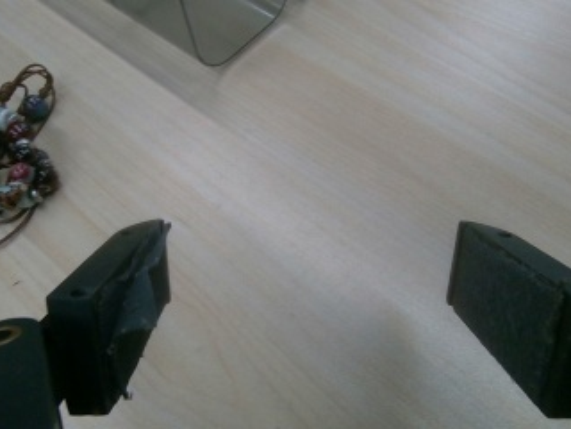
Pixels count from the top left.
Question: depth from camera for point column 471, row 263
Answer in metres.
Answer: It's about 0.089 metres away.

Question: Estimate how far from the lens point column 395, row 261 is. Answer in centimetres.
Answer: Roughly 13.9 centimetres from the viewpoint.

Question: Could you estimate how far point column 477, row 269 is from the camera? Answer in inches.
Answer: It's about 3.4 inches away.

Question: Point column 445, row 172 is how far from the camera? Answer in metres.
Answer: Estimated at 0.153 metres.

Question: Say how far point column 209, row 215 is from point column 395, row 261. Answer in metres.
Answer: Approximately 0.071 metres.

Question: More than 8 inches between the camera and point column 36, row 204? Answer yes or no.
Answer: No.

